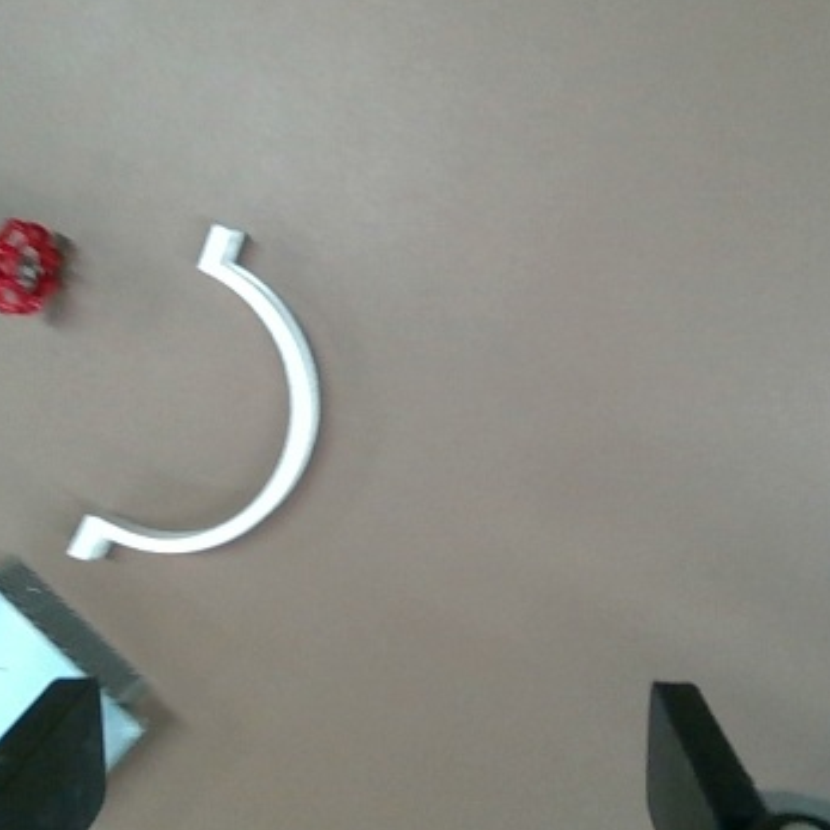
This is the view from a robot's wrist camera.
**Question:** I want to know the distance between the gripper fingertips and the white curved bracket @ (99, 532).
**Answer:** 37.7 cm

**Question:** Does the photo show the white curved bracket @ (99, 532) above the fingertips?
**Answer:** yes

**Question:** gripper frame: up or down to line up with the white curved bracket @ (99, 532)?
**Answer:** down

